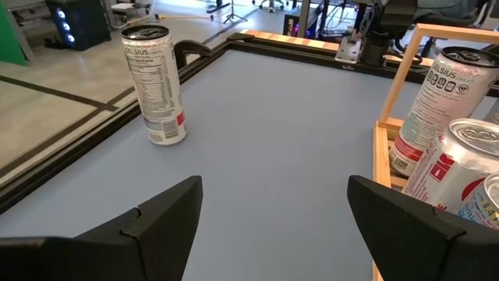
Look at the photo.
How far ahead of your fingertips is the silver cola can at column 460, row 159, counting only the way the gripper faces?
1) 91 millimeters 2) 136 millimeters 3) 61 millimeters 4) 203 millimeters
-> 1
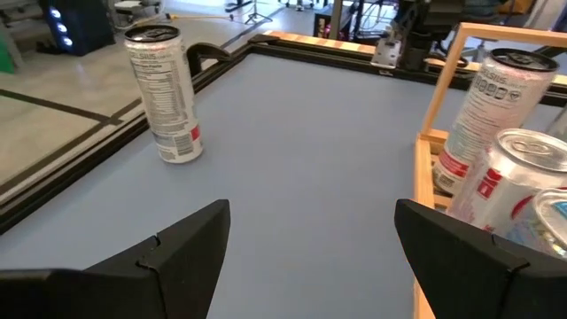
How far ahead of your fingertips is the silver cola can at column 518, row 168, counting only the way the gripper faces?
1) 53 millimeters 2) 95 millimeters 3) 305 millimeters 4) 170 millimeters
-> 2
